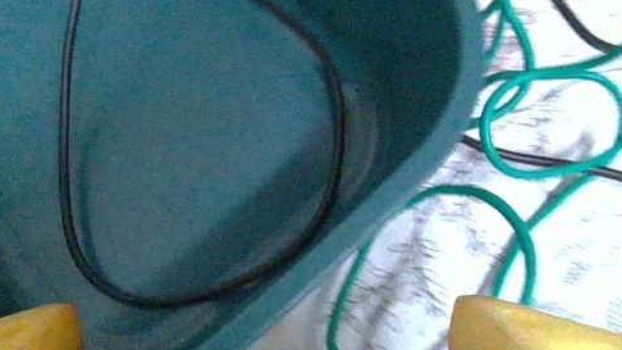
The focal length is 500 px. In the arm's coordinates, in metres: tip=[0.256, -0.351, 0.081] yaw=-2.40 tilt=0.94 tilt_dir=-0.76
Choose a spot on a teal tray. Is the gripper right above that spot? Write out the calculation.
Teal tray: pixel (431, 27)
Where the gripper would land: (264, 325)
Offset right in the picture: about 0.043 m
Offset up in the picture: about 0.074 m
Picture right, in the arm's axes = (cos(yaw), sin(yaw)) = (cos(-2.40), sin(-2.40)) = (-0.737, -0.675)
Picture up, in the arm's axes = (-sin(yaw), cos(yaw)) = (0.675, -0.737)
Move = offset right * picture right + offset up * picture up = 0.043 * (-0.737, -0.675) + 0.074 * (0.675, -0.737) = (0.018, -0.084) m
New position = tip + move = (0.256, -0.351) + (0.018, -0.084) = (0.274, -0.435) m
Distance to move = sqrt(0.018^2 + (-0.084)^2) = 0.086 m
Lined up (within 0.02 m)? 0.086 >= 0.02, so no
